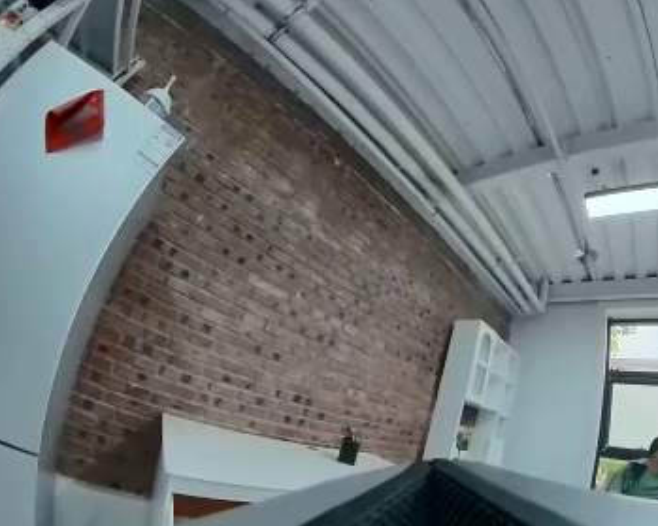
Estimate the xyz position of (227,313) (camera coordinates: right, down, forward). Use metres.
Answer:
(-0.483, 0.224, 1.367)

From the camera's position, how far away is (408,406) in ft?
5.983

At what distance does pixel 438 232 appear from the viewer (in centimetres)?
232.8

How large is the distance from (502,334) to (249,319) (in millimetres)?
2741

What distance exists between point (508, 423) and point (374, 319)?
193.7 centimetres

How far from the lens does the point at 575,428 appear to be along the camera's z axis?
167.8 centimetres

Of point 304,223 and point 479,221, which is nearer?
point 304,223

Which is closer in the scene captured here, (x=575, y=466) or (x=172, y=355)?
(x=172, y=355)

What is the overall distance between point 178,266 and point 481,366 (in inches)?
82.15

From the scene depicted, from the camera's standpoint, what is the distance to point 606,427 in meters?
1.638

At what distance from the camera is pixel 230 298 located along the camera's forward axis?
4.562 ft

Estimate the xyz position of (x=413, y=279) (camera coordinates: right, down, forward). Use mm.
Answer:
(623, 116, 2069)

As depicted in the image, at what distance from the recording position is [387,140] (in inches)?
68.07

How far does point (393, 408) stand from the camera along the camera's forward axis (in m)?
1.750

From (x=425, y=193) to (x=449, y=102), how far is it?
0.652m

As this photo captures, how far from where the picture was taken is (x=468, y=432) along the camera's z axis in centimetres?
190.7

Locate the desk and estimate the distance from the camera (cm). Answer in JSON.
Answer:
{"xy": [255, 460], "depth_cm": 91.2}

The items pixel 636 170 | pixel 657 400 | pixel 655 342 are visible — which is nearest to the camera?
pixel 636 170
